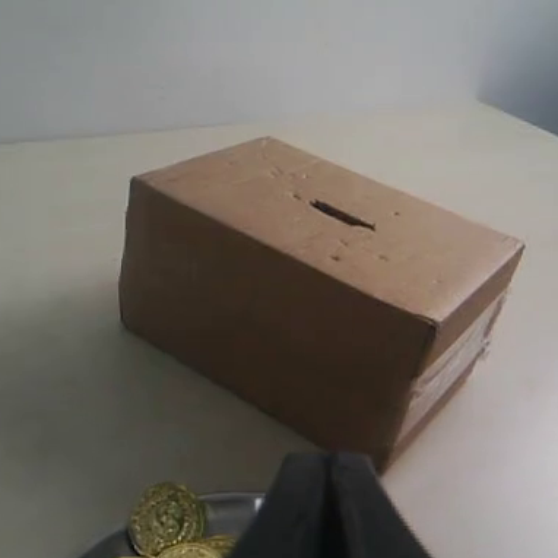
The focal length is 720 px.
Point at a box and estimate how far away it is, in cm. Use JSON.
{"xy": [336, 298], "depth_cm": 35.0}
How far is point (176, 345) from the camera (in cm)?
43.3
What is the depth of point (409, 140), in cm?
87.4
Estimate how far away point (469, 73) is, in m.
1.043
